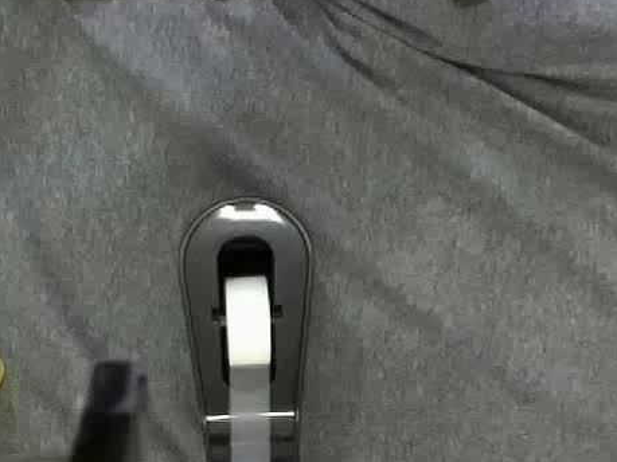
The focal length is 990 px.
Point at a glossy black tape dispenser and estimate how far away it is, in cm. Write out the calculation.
Pixel: (291, 363)
Endpoints: (192, 365), (304, 365)
Size in pixels = 304 - 192 = 112 px
Physical size ≈ 5.4 cm
Distance from the camera = focal length * physical size / size in pixels = 990 * 5.4 / 112 = 47.7 cm
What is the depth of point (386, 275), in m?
0.512
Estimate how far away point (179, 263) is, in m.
0.476
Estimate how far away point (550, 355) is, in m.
0.521
